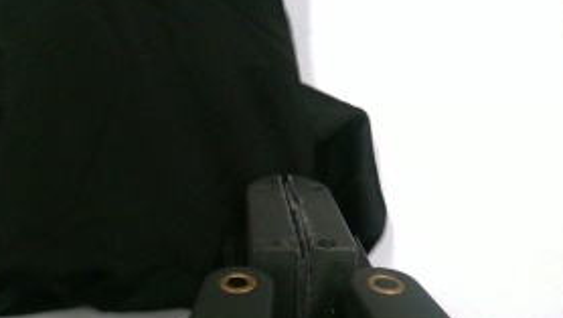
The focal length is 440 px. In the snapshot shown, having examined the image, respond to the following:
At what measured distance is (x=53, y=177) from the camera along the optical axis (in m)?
0.106

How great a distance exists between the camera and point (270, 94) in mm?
122

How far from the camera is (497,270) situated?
0.373 feet

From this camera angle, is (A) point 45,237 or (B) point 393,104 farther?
(B) point 393,104

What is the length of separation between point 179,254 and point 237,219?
1.5 cm

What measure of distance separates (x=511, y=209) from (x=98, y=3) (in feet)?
0.459

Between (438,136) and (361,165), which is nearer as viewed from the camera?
(361,165)

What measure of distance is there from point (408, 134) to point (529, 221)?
1.53 inches

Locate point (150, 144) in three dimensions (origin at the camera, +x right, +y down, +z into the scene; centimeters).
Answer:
(-3.4, -0.4, 11.3)

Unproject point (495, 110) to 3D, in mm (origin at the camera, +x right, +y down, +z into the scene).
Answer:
(63, -14, 136)

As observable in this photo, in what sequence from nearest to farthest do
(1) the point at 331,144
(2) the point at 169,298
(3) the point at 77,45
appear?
(2) the point at 169,298
(1) the point at 331,144
(3) the point at 77,45

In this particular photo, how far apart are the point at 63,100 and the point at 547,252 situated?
136 millimetres

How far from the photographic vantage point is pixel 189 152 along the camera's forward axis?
112 mm

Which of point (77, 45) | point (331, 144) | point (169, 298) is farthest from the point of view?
point (77, 45)

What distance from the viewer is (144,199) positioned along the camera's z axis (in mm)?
102

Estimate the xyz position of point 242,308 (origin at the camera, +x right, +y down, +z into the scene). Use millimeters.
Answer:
(-6, 21, 60)

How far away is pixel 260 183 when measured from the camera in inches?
3.99

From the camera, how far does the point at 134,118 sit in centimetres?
11.9

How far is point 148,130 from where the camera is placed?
0.381 ft

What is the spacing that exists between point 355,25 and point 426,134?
0.151 feet

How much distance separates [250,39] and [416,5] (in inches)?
2.40

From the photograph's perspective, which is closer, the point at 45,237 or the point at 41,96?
the point at 45,237

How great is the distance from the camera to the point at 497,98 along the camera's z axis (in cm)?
13.8
